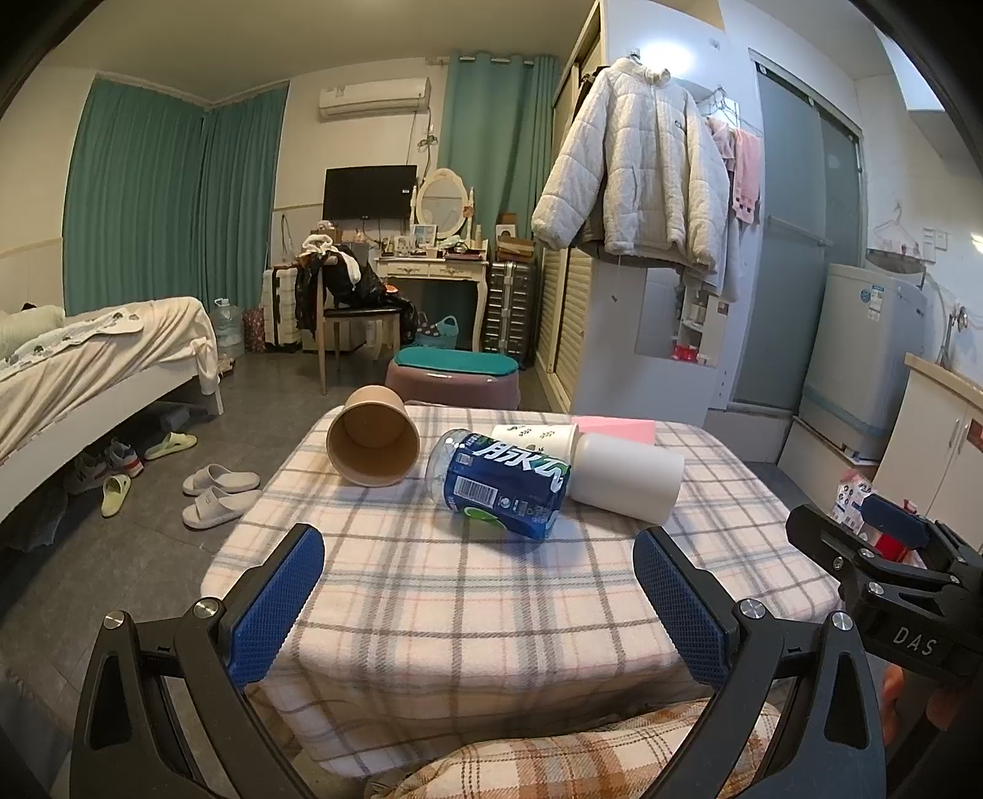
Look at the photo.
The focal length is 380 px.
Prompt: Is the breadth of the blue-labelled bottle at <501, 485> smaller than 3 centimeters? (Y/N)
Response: N

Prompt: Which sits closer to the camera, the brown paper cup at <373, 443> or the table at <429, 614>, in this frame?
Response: The table

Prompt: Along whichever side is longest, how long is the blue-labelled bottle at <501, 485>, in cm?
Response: 11.4 centimeters

